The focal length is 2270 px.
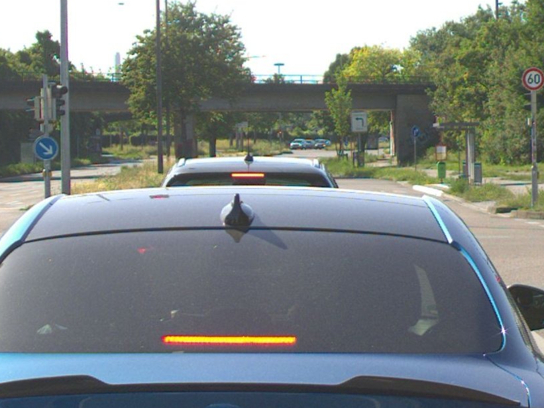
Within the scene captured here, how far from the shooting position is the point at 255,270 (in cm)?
526

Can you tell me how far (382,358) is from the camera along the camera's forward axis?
4.76m

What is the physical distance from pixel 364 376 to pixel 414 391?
0.67ft

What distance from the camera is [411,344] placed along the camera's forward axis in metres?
5.05

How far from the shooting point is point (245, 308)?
15.8 ft

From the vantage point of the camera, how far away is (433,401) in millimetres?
4796

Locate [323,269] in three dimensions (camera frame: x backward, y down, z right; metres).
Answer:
(-5.22, 0.15, 0.12)

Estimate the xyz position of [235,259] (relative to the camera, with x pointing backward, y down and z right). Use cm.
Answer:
(-466, 11, -7)

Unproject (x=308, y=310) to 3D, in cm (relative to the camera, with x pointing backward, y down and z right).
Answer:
(-512, 24, 8)

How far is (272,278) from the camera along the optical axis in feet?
17.4

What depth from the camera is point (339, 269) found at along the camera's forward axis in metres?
5.25

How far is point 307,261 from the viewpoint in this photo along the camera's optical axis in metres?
5.14

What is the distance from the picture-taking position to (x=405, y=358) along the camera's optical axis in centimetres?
493
